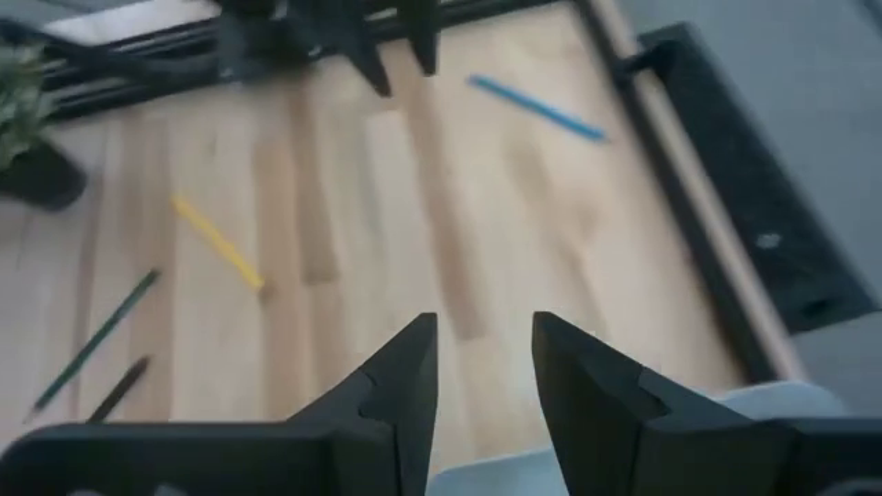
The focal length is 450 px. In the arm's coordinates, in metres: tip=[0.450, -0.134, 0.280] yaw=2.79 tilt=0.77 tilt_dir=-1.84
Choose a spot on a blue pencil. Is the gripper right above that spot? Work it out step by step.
Blue pencil: pixel (483, 81)
Going straight down, the gripper lands at: (482, 409)
Error right in the image ≈ 0.012 m
Error up in the image ≈ 0.347 m
Image right, in the arm's axes = (cos(yaw), sin(yaw)) = (cos(2.79), sin(2.79)) = (-0.939, 0.344)
Image up, in the arm's axes = (-sin(yaw), cos(yaw)) = (-0.344, -0.939)
Move = error right · image right + error up · image up = 0.012 · (-0.939, 0.344) + 0.347 · (-0.344, -0.939) = (-0.131, -0.322) m
Target = tip + move = (0.450, -0.134) + (-0.131, -0.322) = (0.319, -0.456) m
Length of the move = √((-0.131)² + (-0.322)²) = 0.348 m
Lined up (within 0.02 m)? 0.348 ≥ 0.02, so no
